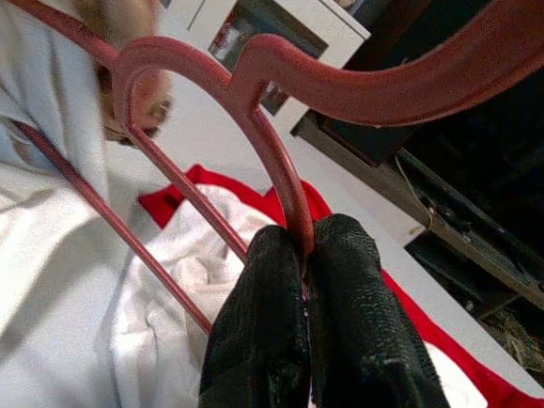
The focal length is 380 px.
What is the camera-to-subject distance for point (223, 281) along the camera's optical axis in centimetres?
24.1

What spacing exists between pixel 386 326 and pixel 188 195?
0.293ft

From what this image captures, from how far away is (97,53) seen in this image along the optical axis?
11.5 centimetres

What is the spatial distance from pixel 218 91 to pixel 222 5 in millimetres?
993

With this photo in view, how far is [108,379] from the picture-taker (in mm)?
180

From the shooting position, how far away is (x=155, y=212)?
293 millimetres

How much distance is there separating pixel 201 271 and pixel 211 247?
0.020 metres

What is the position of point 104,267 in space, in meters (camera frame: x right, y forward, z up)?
(-0.097, 0.217, -0.037)

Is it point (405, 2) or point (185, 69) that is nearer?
point (185, 69)

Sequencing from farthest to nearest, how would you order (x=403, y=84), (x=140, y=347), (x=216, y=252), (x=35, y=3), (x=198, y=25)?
(x=198, y=25), (x=216, y=252), (x=140, y=347), (x=35, y=3), (x=403, y=84)

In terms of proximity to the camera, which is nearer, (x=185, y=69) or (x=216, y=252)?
(x=185, y=69)

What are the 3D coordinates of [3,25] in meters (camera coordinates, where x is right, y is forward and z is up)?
(-0.092, 0.128, 0.061)

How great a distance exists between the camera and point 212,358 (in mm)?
65

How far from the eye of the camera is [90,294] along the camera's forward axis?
0.648 ft

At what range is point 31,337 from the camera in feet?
0.550

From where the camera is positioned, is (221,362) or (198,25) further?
(198,25)

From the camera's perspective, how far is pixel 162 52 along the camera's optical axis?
8.6cm

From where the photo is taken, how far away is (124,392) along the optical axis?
0.584ft

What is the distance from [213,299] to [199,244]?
0.117 ft

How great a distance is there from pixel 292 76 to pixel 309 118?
45.19 inches

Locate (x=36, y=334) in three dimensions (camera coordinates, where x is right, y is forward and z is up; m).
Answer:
(-0.107, 0.170, -0.059)

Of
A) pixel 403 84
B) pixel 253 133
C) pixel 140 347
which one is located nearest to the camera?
pixel 403 84

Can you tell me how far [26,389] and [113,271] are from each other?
7.2 centimetres
